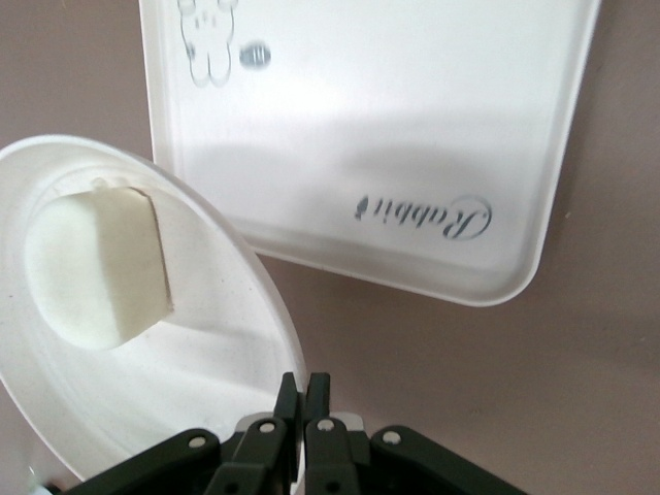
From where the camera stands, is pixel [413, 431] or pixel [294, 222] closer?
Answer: pixel [413, 431]
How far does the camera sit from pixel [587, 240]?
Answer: about 21.0 cm
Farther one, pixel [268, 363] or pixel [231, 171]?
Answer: pixel [231, 171]
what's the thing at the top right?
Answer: It's a white tray with rounded corners and a rabbit design printed on it.
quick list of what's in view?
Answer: White bowl, pale bun-like item, white tray, black gripper, brownish surface
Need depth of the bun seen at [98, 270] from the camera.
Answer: about 14.4 cm
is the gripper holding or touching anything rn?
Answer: It looks to be gripping the rim of the white bowl.
